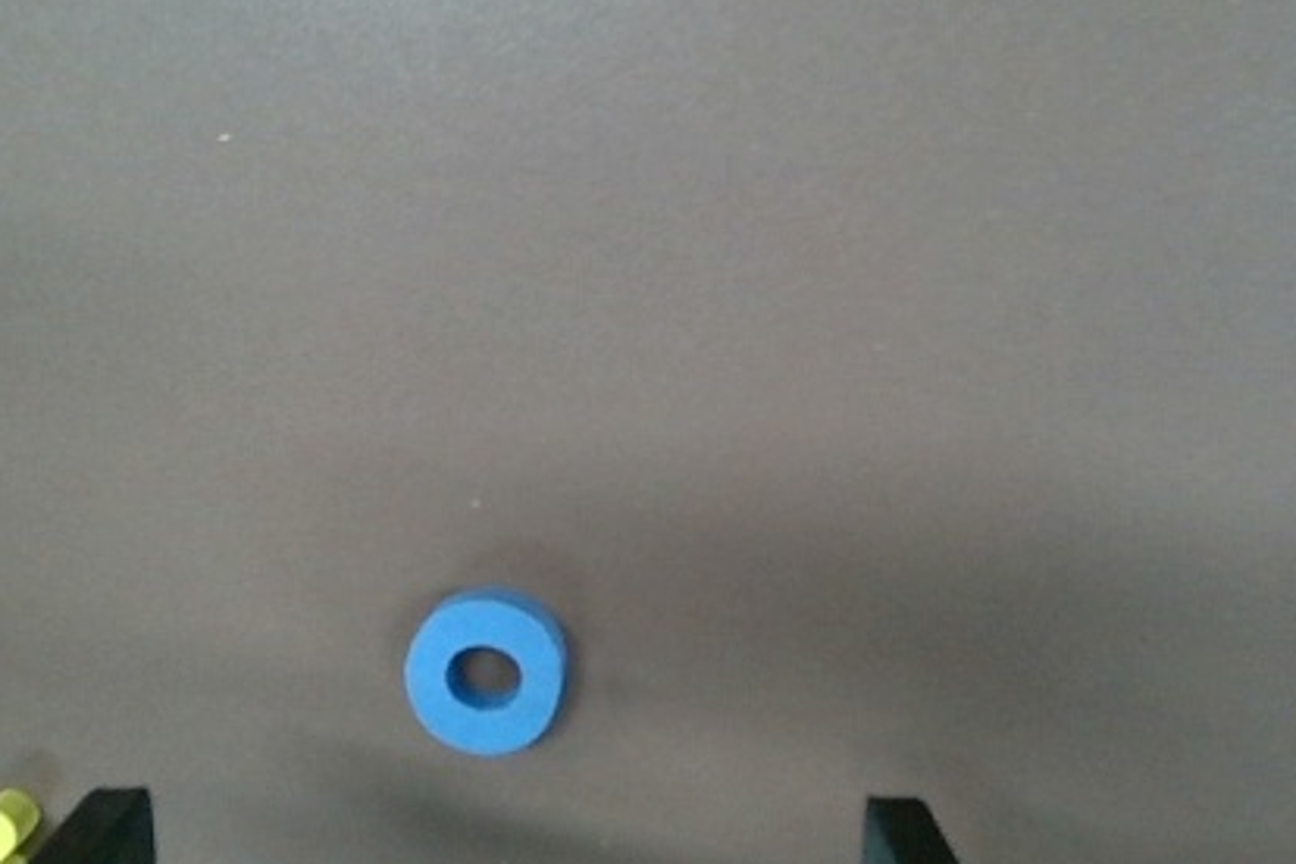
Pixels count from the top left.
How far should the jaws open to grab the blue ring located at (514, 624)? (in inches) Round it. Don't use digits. One inch.
